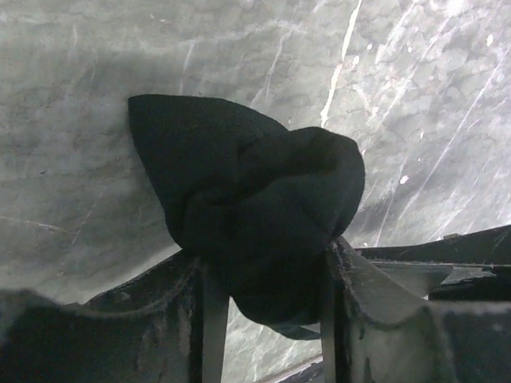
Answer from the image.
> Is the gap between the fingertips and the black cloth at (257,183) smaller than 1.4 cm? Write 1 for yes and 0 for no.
0
